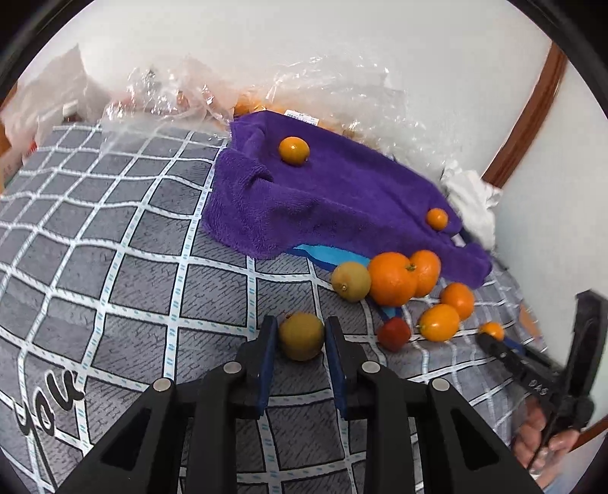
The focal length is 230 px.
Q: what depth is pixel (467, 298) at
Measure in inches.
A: Estimated at 7.2 in.
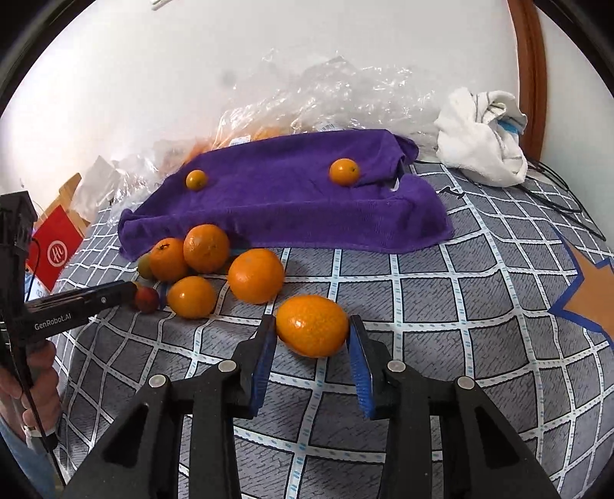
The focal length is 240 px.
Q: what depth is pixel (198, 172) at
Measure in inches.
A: Estimated at 12.0 in.
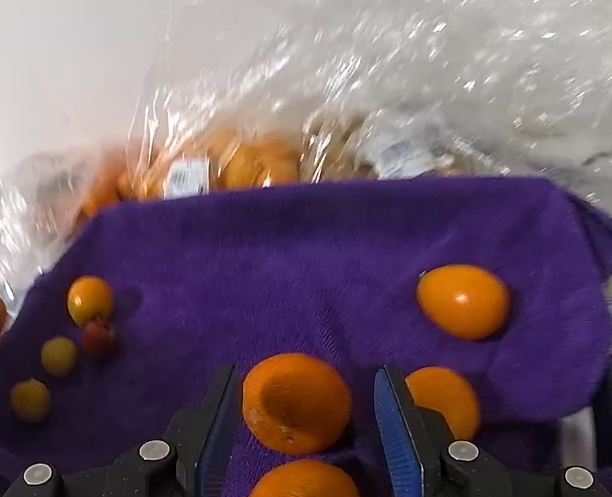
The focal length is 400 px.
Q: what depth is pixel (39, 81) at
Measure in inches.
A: Estimated at 15.8 in.
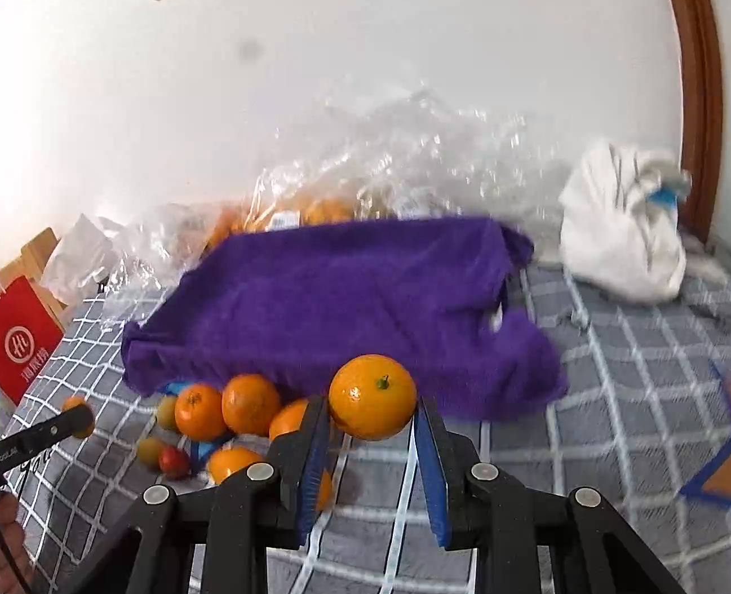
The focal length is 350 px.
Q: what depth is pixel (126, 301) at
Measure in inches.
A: Estimated at 16.2 in.
